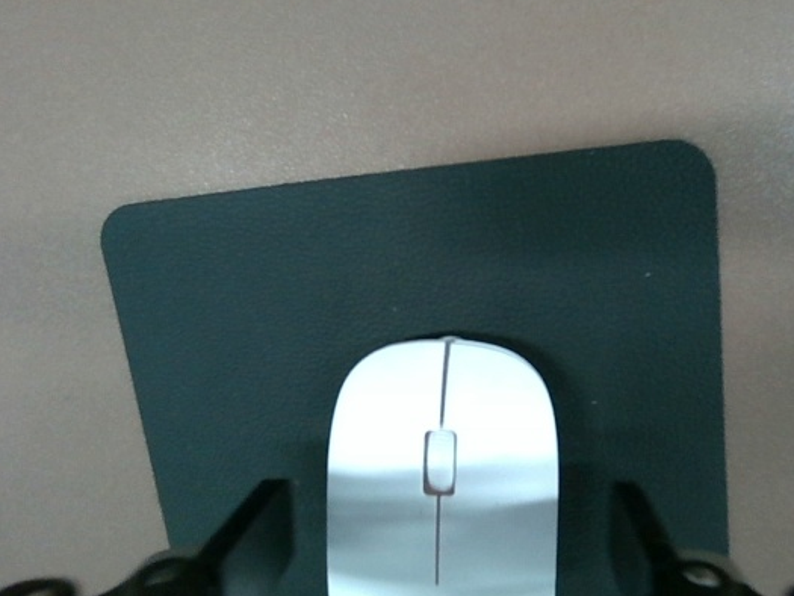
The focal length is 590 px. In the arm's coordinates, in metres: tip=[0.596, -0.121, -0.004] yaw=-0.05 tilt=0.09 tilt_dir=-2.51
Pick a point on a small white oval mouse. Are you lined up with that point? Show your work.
Small white oval mouse: pixel (442, 496)
Going straight down, the gripper lands at: (450, 518)
Offset right in the picture: about 0.002 m
Offset up in the picture: about 0.020 m
Picture right, in the arm's axes = (cos(yaw), sin(yaw)) = (cos(-0.05), sin(-0.05)) = (0.999, -0.050)
Picture up, in the arm's axes = (-sin(yaw), cos(yaw)) = (0.050, 0.999)
Move = offset right * picture right + offset up * picture up = 0.002 * (0.999, -0.050) + 0.020 * (0.050, 0.999) = (0.003, 0.020) m
Goal = tip + move = (0.596, -0.121) + (0.003, 0.020) = (0.599, -0.101) m
Distance to move = sqrt(0.003^2 + 0.020^2) = 0.02022 m
Lined up (within 0.02 m)? 0.02022 >= 0.02, so no
